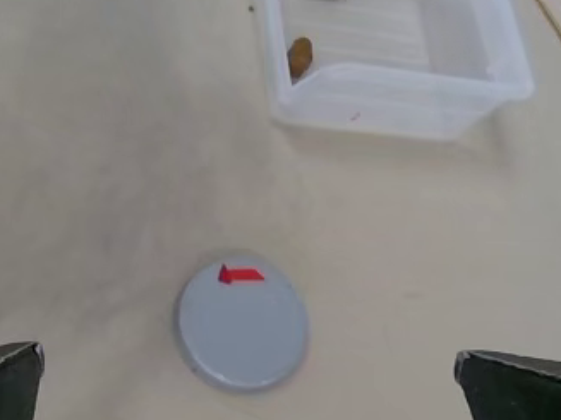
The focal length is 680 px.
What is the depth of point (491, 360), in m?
0.094
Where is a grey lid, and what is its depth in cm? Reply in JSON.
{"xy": [241, 321], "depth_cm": 25.6}
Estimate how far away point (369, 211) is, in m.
0.293
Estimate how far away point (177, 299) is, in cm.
25.6
